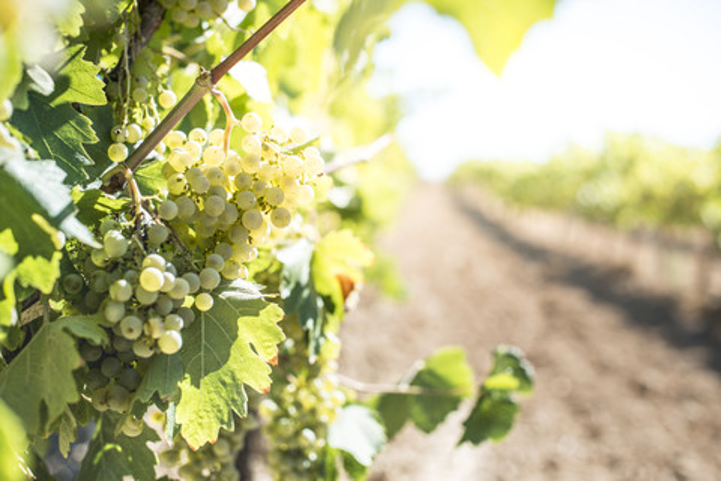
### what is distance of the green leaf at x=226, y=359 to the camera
Approximately 51.9 centimeters.

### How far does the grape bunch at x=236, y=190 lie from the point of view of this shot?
Roughly 52.5 centimeters from the viewpoint.

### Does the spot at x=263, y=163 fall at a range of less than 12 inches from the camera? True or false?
False.

